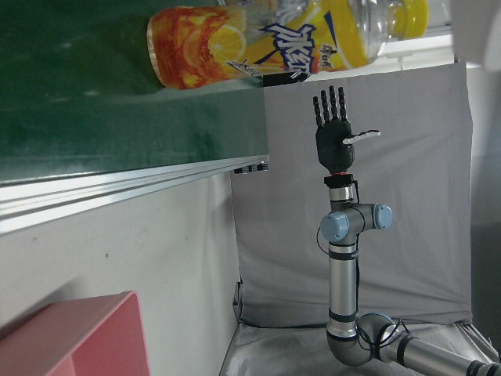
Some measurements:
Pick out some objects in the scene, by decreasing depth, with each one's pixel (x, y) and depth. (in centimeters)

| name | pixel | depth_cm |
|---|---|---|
| gray curtain | [419, 268] | 143.4 |
| pink plastic box | [102, 335] | 46.1 |
| green chalkboard | [81, 93] | 19.3 |

